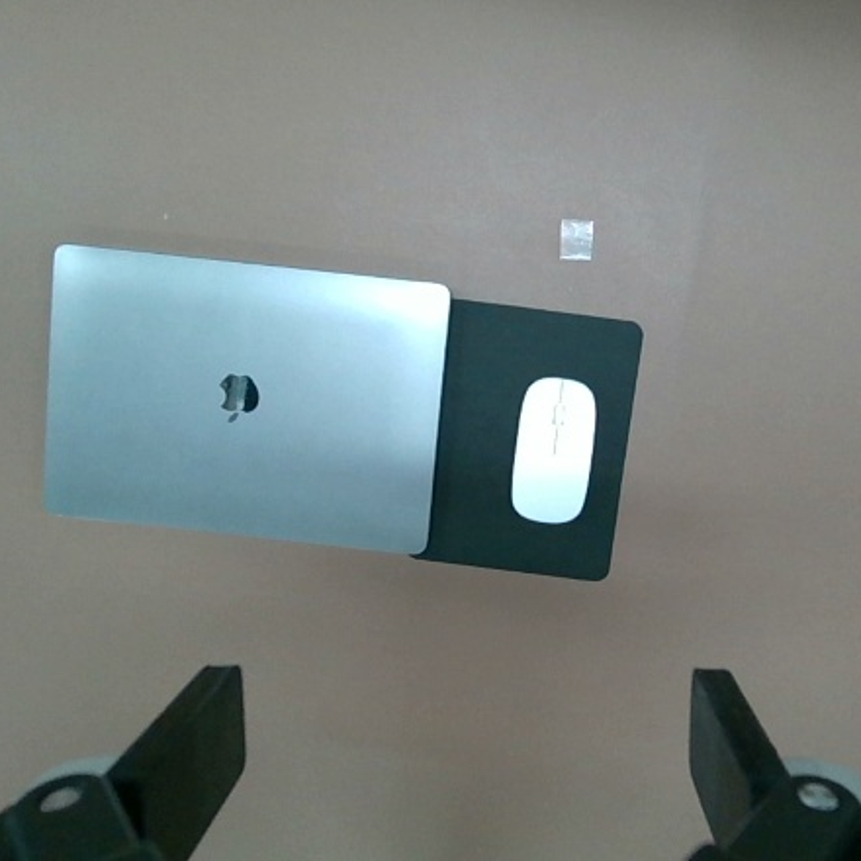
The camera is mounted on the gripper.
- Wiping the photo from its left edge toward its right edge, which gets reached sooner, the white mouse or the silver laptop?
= the silver laptop
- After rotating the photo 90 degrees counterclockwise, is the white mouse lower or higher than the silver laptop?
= higher
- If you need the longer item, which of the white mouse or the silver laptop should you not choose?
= the white mouse
